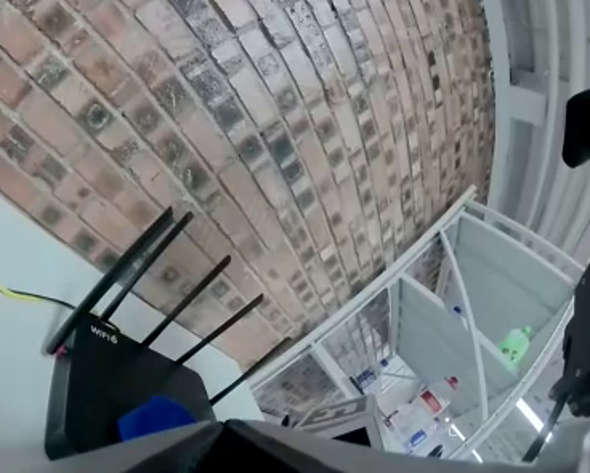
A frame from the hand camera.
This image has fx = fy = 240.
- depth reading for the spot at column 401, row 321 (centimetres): 121.8
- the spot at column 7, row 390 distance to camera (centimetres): 8.5
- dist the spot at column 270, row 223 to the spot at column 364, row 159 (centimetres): 32.7
